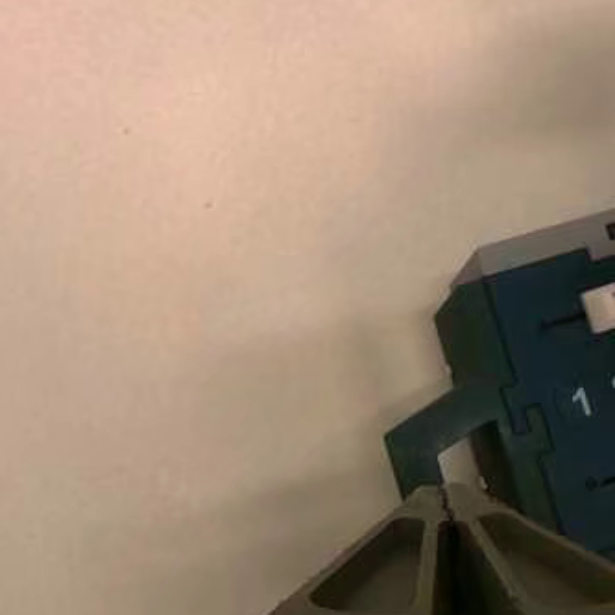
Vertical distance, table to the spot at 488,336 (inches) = 3.4
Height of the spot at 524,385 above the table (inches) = 3.4
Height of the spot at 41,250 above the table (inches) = 0.0
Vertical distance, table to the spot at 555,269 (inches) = 3.4
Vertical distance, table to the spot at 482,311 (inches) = 3.4
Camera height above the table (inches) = 13.9
